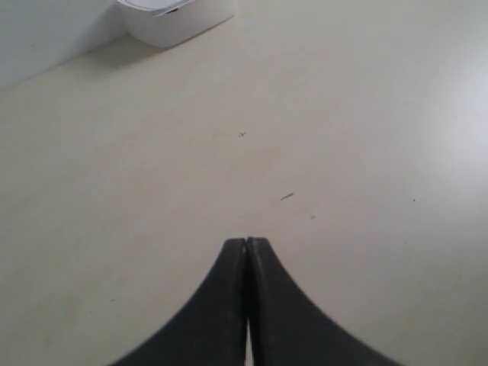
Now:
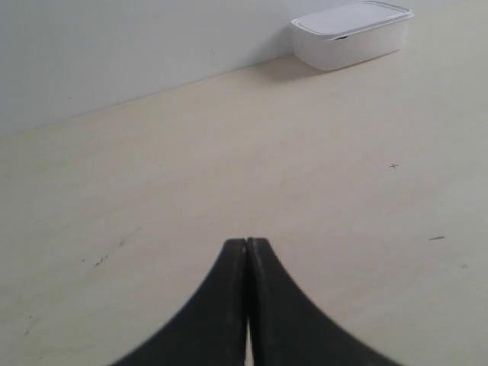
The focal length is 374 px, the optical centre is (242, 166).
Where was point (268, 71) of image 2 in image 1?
[106, 56]
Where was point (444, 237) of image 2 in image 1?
[293, 194]
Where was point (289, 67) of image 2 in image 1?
[128, 49]
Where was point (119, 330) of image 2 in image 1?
out of view
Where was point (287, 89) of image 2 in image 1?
[128, 74]
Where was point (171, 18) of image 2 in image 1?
out of view
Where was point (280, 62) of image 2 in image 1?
[117, 44]
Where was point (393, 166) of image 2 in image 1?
[242, 135]
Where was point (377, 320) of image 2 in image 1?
hidden
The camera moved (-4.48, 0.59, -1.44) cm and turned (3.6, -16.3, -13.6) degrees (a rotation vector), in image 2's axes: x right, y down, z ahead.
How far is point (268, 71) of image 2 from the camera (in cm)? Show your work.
In image 1: (106, 56)
Lens distortion: small
Without the rotation = (106, 56) rotated by (-3.6, 16.3, 13.6) degrees = (243, 71)
Disparity in x = 243 - 268 = -25 px
Pixels from centre = 243 - 242 = 1 px
Depth = (focal length × move right - pixels from centre × move ahead) / disparity = (374 × (-4.48) - 1 × (-1.44)) / (-25) = (-1675.52 - (-1.44)) / (-25) = -1674.08 / (-25) = 67.0 cm
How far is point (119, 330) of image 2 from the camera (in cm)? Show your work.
In image 1: out of view, so can't triangulate
Estimated depth ≈ 29.9 cm
